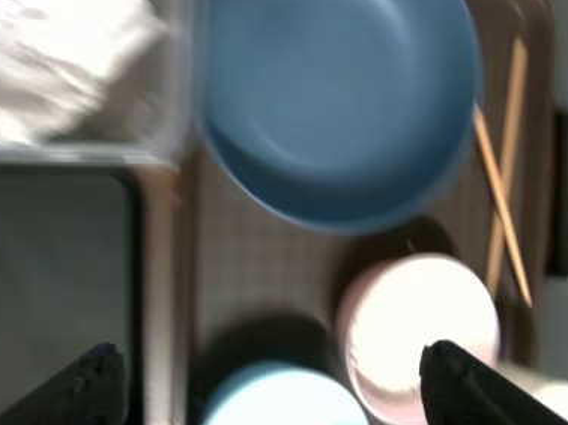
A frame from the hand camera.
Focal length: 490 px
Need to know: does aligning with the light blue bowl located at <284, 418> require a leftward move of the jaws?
No
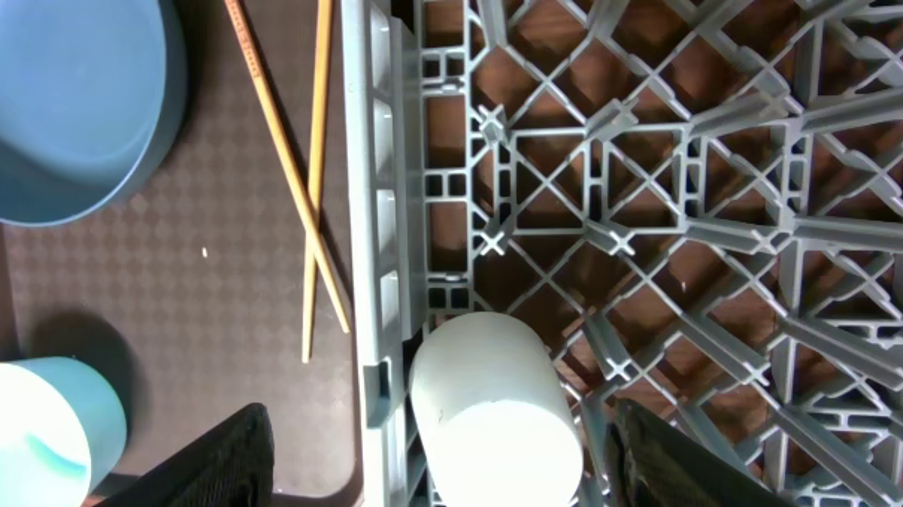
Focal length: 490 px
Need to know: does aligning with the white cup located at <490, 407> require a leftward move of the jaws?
No
